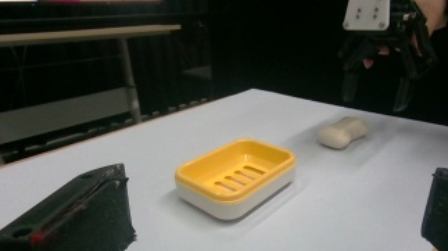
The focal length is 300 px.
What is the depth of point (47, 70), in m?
1.789
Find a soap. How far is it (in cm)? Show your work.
Pixel: (343, 132)
Edge pixels: (336, 121), (348, 145)
Apparent span = √((348 − 336)² + (145 − 121)²) = 27 px
True span ≈ 4.2 cm
Distance from the camera = focal length × true span ÷ apparent span = 300 × 4.2 ÷ 27 = 46.7 cm
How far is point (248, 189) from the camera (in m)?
0.302
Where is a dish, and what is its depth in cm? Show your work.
Pixel: (236, 175)
Edge pixels: (187, 202), (293, 154)
Apparent span = √((293 − 187)² + (202 − 154)²) = 116 px
True span ≈ 13.7 cm
Distance from the camera = focal length × true span ÷ apparent span = 300 × 13.7 ÷ 116 = 35.4 cm
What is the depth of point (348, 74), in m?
0.425
